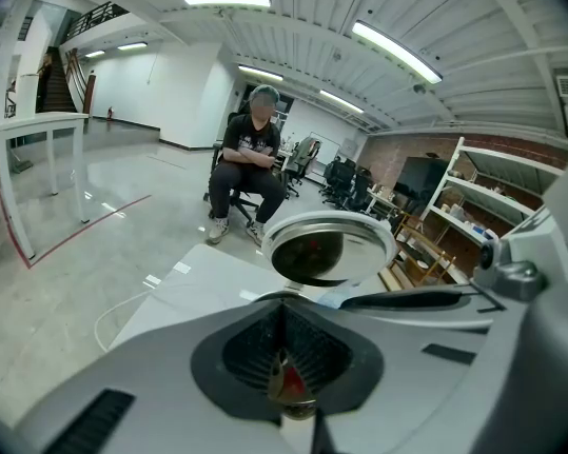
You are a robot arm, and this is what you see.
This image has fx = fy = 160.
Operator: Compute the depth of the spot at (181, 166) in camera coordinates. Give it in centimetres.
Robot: 229.8 cm.
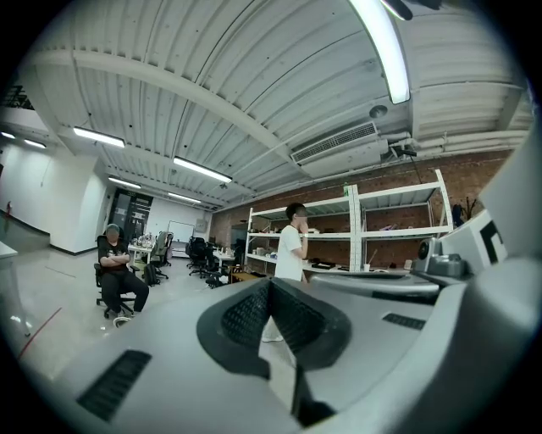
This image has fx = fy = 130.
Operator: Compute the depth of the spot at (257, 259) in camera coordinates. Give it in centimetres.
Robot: 315.4 cm.
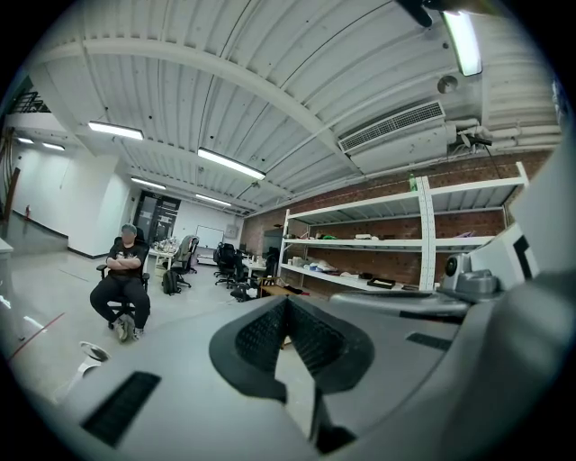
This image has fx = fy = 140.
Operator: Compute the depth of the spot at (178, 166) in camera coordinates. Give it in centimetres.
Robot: 278.3 cm.
